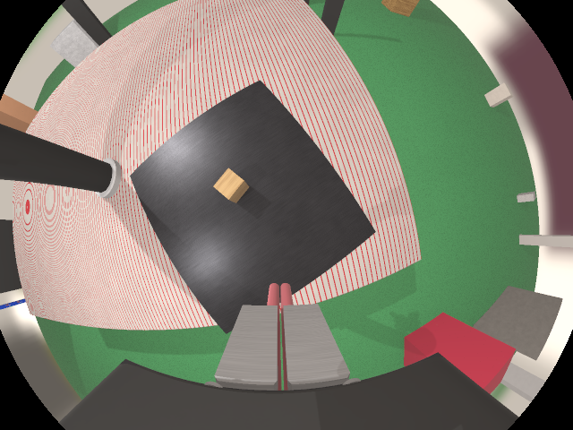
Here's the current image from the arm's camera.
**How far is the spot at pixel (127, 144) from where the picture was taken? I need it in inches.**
12.1 in

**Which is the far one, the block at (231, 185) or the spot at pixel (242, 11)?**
the spot at pixel (242, 11)

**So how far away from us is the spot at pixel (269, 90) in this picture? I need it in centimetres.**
32.4 cm

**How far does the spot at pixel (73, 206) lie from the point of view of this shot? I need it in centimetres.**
29.2 cm

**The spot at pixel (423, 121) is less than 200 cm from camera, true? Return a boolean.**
true

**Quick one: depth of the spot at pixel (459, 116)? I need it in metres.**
1.101 m

